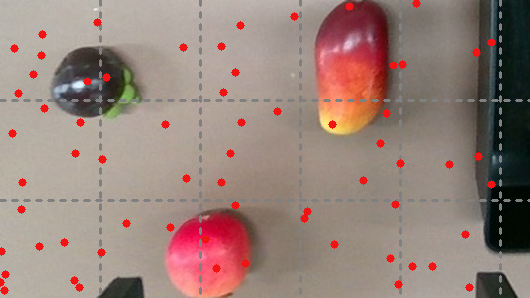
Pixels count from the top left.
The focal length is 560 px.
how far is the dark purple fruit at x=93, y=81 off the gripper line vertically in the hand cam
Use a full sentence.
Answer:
The up/down move of the end effector in its own frame that lines it up with the dark purple fruit at x=93, y=81 is 3 cm up.
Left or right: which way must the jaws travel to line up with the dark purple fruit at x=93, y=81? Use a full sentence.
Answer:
To reach the dark purple fruit at x=93, y=81, the hand has to go left.
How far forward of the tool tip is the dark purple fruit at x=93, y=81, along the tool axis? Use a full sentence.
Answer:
The dark purple fruit at x=93, y=81 lies ahead of the gripper tips, along the gripper axis, by 32 cm.
